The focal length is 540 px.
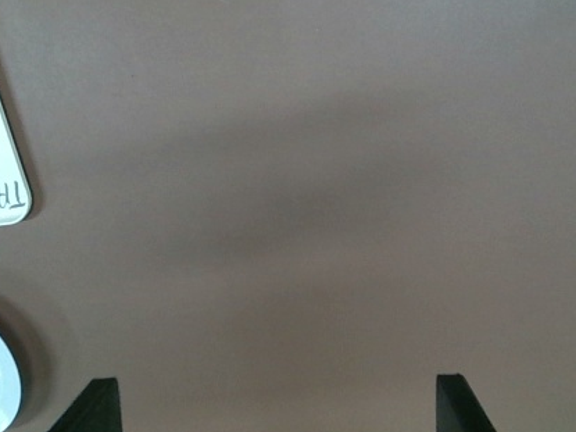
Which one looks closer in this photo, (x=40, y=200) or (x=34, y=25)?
(x=34, y=25)

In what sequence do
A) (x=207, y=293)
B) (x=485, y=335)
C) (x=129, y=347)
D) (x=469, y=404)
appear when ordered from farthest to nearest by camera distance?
(x=129, y=347)
(x=207, y=293)
(x=485, y=335)
(x=469, y=404)

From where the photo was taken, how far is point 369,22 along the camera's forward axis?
1.621ft

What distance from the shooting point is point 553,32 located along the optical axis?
463 mm

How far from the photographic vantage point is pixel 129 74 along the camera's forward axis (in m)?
0.560

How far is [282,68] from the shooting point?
525 millimetres

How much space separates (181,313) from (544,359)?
41.0cm

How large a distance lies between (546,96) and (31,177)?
55.6 cm

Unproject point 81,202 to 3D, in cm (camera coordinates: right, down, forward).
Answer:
(-23.5, -1.6, 62.3)

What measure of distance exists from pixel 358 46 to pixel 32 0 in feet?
1.120

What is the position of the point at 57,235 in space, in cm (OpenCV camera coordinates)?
(-27.0, 2.2, 64.5)

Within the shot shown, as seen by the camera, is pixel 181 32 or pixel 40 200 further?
pixel 40 200

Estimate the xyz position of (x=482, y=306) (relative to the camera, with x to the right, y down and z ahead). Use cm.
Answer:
(20.6, 9.6, 56.4)

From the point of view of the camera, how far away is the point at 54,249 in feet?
2.138

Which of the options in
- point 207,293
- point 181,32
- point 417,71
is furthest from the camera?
point 207,293

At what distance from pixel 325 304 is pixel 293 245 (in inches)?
3.06

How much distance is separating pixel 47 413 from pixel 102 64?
472 mm

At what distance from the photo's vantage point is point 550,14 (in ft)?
1.505

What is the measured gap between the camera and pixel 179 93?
0.556m

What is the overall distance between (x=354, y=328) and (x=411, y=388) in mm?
97

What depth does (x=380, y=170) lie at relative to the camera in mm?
539

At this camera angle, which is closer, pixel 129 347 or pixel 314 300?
pixel 314 300

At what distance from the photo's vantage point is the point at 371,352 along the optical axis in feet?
2.000
